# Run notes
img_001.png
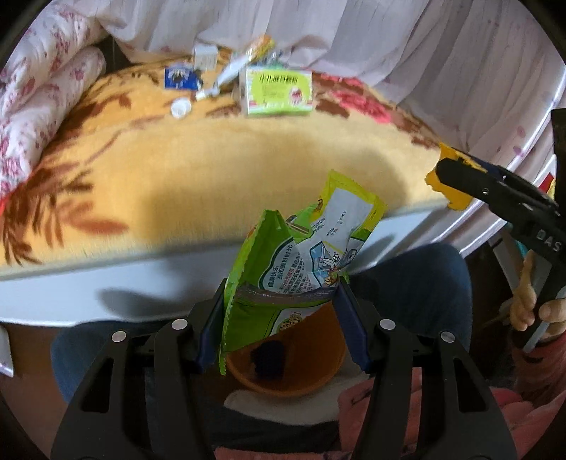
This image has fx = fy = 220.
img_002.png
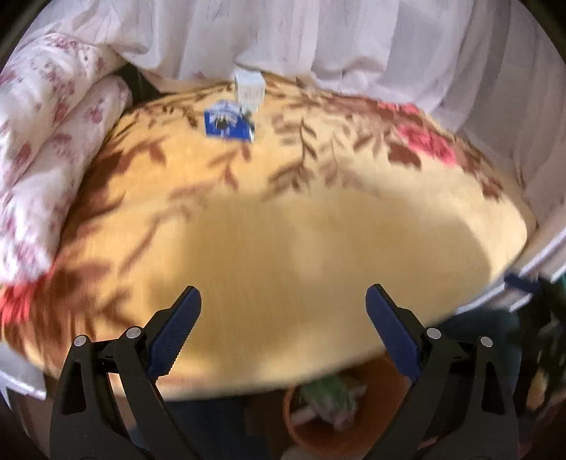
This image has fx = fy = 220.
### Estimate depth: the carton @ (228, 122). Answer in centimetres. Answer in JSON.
{"value_cm": 29.1}

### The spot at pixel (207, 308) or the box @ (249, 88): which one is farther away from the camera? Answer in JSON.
{"value": "box @ (249, 88)"}

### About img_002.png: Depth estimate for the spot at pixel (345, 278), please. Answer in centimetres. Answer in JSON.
{"value_cm": 17.6}

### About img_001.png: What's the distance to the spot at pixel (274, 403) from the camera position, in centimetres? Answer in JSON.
{"value_cm": 28.9}

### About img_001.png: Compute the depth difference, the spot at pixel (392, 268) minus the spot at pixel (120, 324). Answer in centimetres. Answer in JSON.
{"value_cm": 13.6}

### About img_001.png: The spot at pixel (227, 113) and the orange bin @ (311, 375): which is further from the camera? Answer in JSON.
{"value": "orange bin @ (311, 375)"}

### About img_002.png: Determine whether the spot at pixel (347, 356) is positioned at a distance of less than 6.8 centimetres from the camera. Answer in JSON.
{"value": false}

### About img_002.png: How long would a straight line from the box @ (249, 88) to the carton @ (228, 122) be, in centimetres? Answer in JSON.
{"value_cm": 16.0}

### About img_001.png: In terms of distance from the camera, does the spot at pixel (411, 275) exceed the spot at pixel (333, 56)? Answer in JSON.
{"value": false}

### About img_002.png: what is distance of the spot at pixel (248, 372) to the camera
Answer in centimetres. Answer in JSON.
{"value_cm": 13.5}

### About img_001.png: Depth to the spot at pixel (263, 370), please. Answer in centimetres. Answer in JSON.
{"value_cm": 47.6}

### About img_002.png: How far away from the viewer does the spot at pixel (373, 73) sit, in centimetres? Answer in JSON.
{"value_cm": 48.0}

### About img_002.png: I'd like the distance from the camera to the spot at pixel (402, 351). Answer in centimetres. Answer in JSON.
{"value_cm": 6.7}

